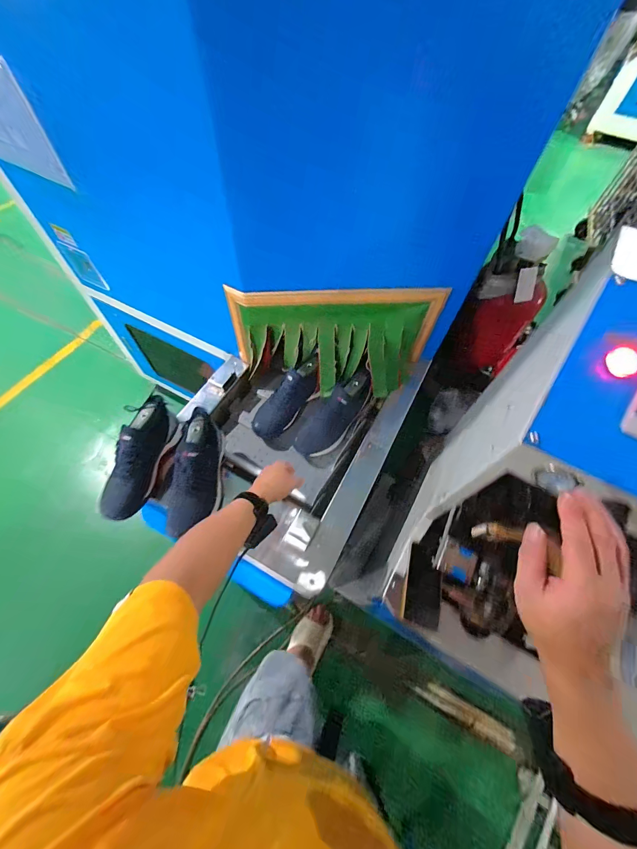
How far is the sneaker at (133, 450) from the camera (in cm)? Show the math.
Edges: (161, 395), (107, 520)
Actual size parallel to the image plane: about 34.7 cm
Apparent size = sqrt((161 - 107)^2 + (520 - 395)^2) = 136 px
Focal length: about 320 px
Depth = focal length * actual size / apparent size = 320 * 34.7 / 136 = 81.6 cm
